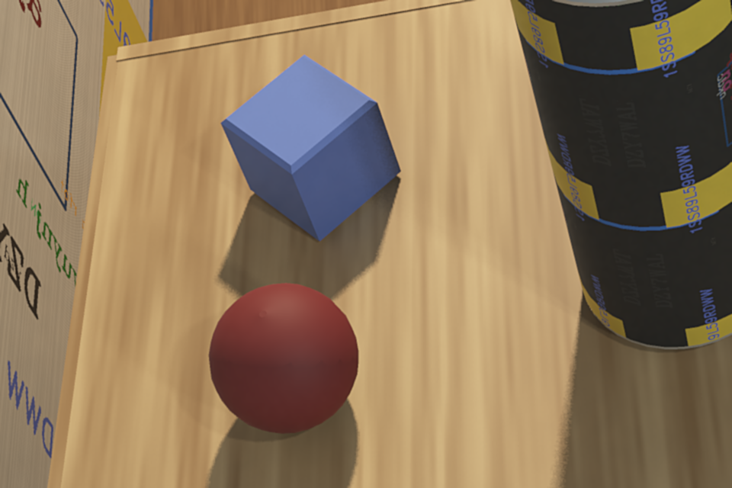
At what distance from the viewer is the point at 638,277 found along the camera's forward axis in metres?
0.455

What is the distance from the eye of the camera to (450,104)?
0.557 m

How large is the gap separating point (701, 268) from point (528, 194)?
0.087 metres

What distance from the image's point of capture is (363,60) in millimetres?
578

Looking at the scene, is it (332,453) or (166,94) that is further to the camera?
(166,94)

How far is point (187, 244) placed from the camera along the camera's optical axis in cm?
54.7

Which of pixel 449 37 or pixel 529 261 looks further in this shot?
pixel 449 37

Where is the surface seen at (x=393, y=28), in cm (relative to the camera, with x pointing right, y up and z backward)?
(0.9, 6.9, -58.4)

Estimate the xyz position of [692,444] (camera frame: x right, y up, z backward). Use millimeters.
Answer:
(83, -51, -462)

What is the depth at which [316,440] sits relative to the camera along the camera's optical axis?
49.1 cm

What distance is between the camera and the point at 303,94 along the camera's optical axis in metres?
0.527

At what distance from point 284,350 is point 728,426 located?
11.4 cm

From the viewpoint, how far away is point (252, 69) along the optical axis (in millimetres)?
588

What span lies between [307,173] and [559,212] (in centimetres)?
7.2

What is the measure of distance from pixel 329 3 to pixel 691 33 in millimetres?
799

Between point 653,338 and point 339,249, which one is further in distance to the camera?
point 339,249

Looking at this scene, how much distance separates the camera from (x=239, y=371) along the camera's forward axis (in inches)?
18.46

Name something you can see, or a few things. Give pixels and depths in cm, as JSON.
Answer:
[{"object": "cube", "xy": [312, 146], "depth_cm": 51.3}]
